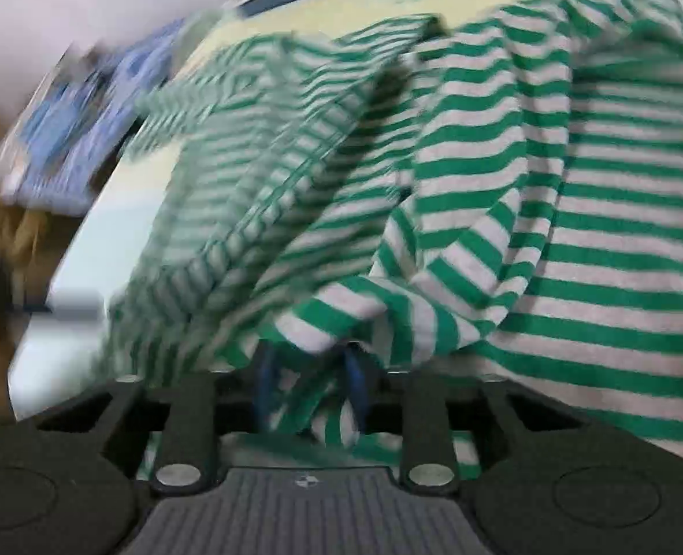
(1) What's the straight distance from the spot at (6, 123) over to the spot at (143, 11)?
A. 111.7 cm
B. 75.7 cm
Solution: B
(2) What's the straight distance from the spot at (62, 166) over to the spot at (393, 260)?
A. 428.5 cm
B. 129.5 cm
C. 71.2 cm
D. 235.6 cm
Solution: C
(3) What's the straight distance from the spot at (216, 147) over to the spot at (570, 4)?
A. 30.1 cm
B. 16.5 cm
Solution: A
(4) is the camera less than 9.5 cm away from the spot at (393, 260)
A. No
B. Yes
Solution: A
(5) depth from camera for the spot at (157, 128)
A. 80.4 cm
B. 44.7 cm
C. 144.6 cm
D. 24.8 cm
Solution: B
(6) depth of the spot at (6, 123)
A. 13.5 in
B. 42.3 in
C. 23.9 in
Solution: B
